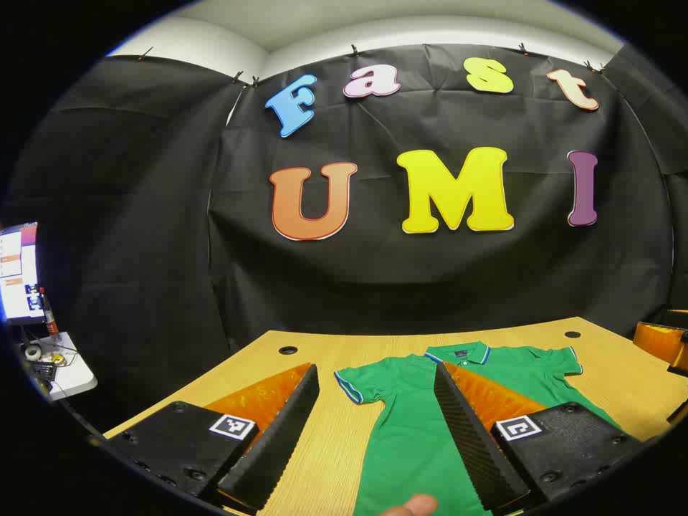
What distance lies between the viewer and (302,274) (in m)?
0.681

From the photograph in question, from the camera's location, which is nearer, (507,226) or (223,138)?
(507,226)

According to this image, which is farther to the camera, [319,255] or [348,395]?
[319,255]

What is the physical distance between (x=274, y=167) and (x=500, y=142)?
730 mm

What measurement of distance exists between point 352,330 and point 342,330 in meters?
0.032

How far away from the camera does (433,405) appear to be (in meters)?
0.275

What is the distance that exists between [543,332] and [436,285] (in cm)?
35.8

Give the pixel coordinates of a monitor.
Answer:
(18, 272)

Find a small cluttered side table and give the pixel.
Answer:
(57,362)

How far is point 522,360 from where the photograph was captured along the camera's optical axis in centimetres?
31.9

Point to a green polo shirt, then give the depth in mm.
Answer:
(408, 430), 229 mm

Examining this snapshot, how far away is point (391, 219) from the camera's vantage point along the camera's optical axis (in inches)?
23.82

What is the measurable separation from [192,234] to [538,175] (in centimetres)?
111.5

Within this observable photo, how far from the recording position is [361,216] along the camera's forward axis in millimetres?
625

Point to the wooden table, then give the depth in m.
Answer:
(322, 351), 0.521 m

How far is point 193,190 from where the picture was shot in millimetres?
641

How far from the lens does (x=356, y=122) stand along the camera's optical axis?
2.103ft

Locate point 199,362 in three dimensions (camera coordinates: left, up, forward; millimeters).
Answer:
(525, -401, 609)

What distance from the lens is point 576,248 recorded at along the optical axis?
44.6cm

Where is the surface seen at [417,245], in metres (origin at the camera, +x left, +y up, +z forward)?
(-0.194, 0.038, 0.587)

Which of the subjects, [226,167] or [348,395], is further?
[226,167]
